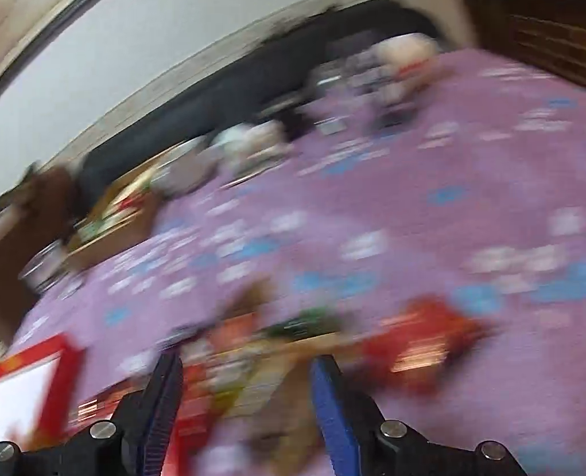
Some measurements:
Give me the difference in range between the point at (x=23, y=294) and the point at (x=476, y=418), the first being farther. A rough figure will do. Write numbers in words.
One hundred three centimetres.
For my depth test, please say which of the point at (x=465, y=167) and the point at (x=247, y=185) is the farther object.
The point at (x=247, y=185).
From where this photo was taken, how far away is the point at (x=106, y=446)? A rough figure will do. Write numbers in words.
Six centimetres.
Find the distance between the point at (x=533, y=146) and the camera. A rough figure will do. Write numbers in words.
Twenty-six centimetres.
does the point at (x=236, y=223) exceed 63 centimetres in distance from the camera
Reply YES or NO.
NO.
Length of the straight line joining the point at (x=247, y=185) and the point at (x=465, y=167)? A rough figure will do. Write numbers in words.
Twenty-eight centimetres.
What's the length of the vector from the point at (x=533, y=146) to the point at (x=476, y=418)? A rough figure will do. Write numbers in words.
Twenty-four centimetres.
